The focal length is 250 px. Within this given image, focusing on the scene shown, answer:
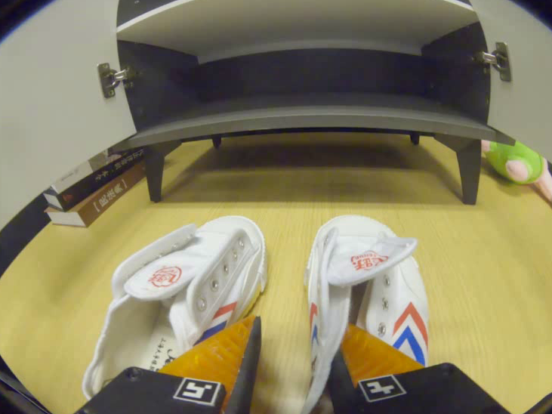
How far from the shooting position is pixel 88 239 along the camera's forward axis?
28.8 cm

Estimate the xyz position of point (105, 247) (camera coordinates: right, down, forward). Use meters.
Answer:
(-0.236, 0.057, 0.268)

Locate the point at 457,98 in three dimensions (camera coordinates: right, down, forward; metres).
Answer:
(0.260, -0.187, 0.240)

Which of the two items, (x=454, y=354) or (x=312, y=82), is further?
(x=312, y=82)

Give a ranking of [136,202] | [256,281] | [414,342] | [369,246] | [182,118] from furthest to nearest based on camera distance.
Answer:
[136,202]
[182,118]
[256,281]
[369,246]
[414,342]

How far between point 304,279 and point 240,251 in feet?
0.194

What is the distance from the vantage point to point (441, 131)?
0.606 feet

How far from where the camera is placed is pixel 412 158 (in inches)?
15.25

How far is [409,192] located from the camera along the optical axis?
0.963 feet

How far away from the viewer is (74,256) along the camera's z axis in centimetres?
25.8

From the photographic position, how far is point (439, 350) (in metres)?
0.117

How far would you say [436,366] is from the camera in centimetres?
5.8

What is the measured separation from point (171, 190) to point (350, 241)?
1.054 feet

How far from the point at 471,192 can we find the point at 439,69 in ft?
0.809

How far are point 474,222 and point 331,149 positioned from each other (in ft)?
0.961

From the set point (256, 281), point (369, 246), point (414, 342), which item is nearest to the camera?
point (414, 342)

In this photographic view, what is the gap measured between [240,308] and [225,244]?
2.05 inches

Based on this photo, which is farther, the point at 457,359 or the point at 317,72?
the point at 317,72

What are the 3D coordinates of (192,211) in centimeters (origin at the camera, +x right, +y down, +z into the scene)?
(-11.3, 0.5, 31.5)

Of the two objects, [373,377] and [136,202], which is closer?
[373,377]

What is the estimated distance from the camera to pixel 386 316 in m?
0.113

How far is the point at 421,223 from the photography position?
0.240 meters

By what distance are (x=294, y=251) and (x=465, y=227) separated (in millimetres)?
208
